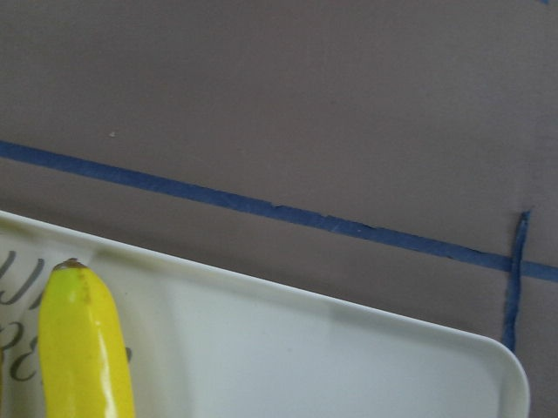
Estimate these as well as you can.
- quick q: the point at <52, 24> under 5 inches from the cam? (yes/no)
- No.
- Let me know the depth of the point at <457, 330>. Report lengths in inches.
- About 10 inches.
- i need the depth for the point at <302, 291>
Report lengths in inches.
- About 9 inches.
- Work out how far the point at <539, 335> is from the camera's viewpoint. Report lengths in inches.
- About 10 inches.
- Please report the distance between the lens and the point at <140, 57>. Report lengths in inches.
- About 10 inches.
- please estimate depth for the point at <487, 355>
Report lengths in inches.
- About 10 inches.
